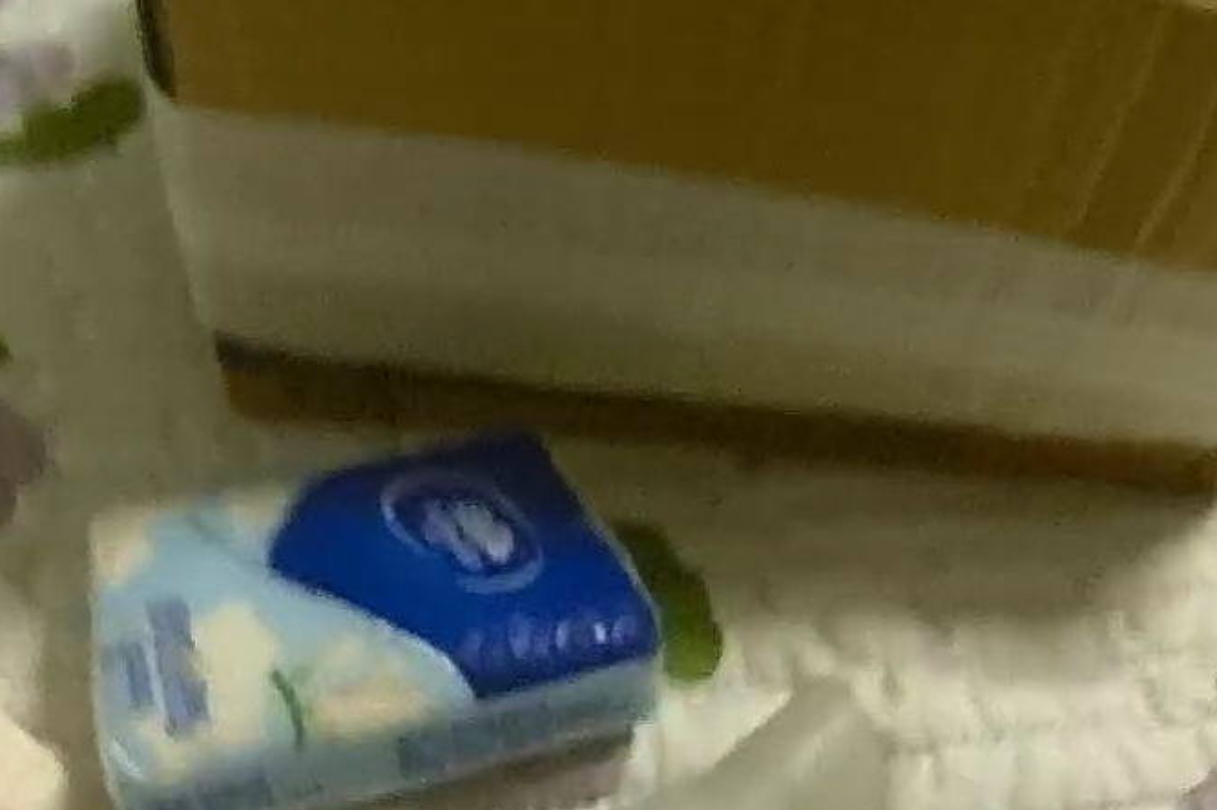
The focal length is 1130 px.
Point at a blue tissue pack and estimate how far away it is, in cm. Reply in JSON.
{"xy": [415, 619], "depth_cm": 14.1}
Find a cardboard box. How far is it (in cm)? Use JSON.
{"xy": [790, 157], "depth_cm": 14.0}
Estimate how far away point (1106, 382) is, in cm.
17.2
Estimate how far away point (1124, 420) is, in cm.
18.0
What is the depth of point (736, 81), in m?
0.13
